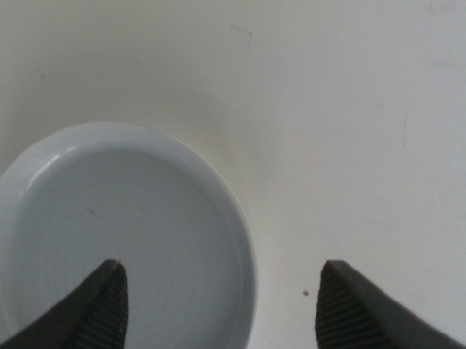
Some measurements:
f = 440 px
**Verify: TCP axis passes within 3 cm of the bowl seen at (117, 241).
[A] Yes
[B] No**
[B] No

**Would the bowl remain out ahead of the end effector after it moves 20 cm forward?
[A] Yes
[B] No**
[B] No

